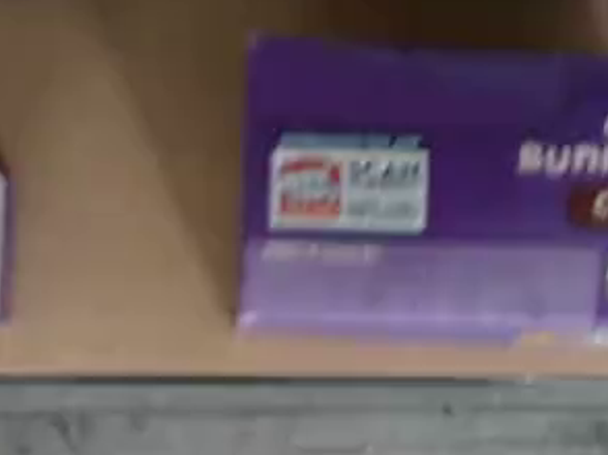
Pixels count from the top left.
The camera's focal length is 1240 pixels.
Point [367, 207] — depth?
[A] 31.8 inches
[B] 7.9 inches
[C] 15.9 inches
B
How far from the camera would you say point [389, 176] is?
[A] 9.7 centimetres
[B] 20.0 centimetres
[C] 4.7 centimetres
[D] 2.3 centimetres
B
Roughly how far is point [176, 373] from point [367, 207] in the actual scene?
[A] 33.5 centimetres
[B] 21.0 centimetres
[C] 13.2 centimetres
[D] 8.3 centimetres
B
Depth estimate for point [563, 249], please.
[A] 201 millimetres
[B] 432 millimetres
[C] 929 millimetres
A
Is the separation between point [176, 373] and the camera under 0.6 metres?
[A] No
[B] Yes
B
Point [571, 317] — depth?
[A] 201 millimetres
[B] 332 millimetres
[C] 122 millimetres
A
